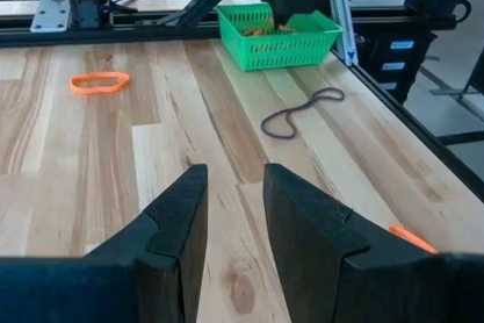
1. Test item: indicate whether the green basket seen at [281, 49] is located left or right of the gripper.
right
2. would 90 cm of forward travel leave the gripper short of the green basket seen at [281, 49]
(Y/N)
N
